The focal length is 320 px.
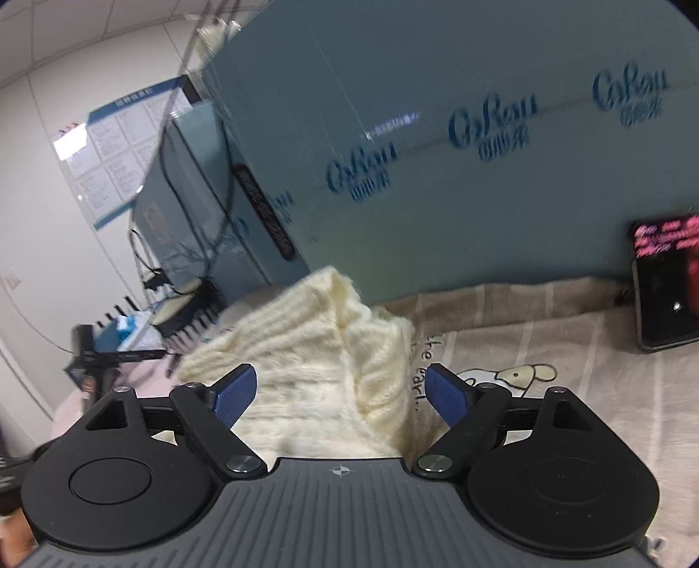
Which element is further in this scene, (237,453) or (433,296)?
(433,296)

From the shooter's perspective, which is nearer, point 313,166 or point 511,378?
point 511,378

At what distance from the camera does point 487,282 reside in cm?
19.5

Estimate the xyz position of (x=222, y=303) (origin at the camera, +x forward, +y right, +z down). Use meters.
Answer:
(0.477, -0.179, 0.020)

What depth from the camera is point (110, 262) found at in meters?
1.611

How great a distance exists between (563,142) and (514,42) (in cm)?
5.8

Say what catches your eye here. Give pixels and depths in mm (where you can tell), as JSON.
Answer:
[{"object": "sheet", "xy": [546, 350], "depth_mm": 160}, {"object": "lit phone", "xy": [664, 289]}, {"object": "sweater", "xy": [314, 332], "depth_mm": 169}]

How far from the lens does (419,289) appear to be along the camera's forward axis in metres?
0.224

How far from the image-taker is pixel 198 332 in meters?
0.449

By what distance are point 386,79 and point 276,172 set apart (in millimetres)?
104

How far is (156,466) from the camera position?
5.0cm

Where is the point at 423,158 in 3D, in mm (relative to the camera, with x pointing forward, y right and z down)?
(170, 47, -75)

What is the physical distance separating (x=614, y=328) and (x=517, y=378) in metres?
0.073

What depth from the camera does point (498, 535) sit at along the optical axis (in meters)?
0.036

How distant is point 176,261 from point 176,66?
2371 mm

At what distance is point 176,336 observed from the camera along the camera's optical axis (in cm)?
44.1

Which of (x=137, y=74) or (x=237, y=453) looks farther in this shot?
(x=137, y=74)

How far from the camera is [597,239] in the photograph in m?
0.143
